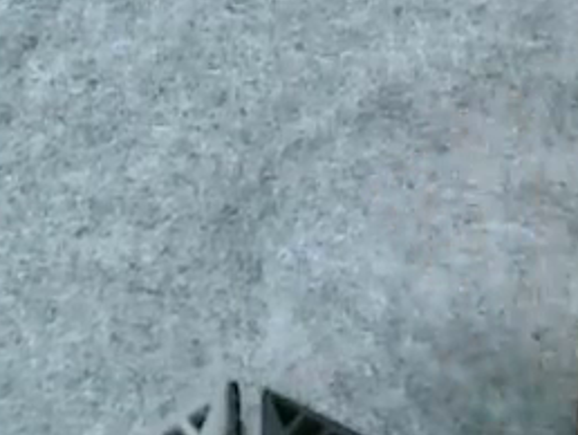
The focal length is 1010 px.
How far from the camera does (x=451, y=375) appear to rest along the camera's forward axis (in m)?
0.19

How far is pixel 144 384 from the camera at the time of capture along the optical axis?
199 mm

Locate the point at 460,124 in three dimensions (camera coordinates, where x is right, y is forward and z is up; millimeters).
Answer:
(36, 210, 19)

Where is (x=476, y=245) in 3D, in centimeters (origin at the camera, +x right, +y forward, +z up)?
(3.7, 19.7, -0.6)

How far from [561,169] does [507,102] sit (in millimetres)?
19

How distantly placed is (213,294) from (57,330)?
0.03 m

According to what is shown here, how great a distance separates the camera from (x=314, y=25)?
0.746 ft

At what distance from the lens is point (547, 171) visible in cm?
20.1

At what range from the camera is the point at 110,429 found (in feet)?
0.64

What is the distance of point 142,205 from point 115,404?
4.3 cm

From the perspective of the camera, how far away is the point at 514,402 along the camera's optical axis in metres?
0.18

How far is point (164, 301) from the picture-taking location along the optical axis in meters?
0.21

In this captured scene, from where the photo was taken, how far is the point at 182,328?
0.20m

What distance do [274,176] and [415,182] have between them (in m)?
0.03

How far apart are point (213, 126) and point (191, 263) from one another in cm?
3.2

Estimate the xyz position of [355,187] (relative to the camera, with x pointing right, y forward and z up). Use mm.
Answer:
(14, 208, 6)

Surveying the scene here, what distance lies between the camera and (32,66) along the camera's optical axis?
0.24m

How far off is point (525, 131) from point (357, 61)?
1.59 inches
